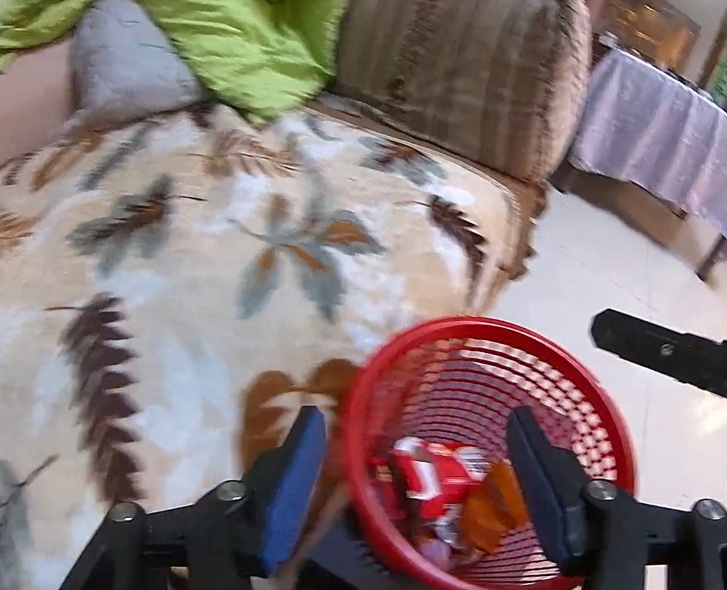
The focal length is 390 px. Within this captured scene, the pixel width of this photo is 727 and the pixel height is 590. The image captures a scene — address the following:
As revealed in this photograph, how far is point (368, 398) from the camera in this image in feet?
0.76

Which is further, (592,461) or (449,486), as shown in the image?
(449,486)

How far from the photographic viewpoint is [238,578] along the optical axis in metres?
0.05

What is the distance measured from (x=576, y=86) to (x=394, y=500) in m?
0.58

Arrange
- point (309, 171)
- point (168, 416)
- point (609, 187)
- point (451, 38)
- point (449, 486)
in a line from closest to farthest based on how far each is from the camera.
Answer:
1. point (168, 416)
2. point (449, 486)
3. point (309, 171)
4. point (451, 38)
5. point (609, 187)

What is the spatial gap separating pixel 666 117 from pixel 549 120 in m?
1.30

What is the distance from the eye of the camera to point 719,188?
1.12 metres

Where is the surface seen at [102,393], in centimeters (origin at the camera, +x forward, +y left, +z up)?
(20.2, 16.9, -5.9)

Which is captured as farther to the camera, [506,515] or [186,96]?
[186,96]

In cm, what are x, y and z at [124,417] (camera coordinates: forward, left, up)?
(19.5, 14.8, -7.0)

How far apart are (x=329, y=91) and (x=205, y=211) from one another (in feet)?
1.50

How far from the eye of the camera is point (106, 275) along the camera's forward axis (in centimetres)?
27.6

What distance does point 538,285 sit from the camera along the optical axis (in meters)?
1.06

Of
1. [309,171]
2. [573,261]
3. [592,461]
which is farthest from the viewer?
[573,261]

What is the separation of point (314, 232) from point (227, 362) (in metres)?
0.15

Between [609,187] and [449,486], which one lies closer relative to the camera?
[449,486]

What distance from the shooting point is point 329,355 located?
0.869ft

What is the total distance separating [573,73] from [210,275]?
0.53 m

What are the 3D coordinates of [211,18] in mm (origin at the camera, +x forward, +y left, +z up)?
(511, 281, 476)

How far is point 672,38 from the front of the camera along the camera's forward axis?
2293 millimetres

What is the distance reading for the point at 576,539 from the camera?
2.24 inches

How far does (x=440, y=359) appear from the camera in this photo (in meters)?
0.30

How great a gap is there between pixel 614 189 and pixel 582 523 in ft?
7.71
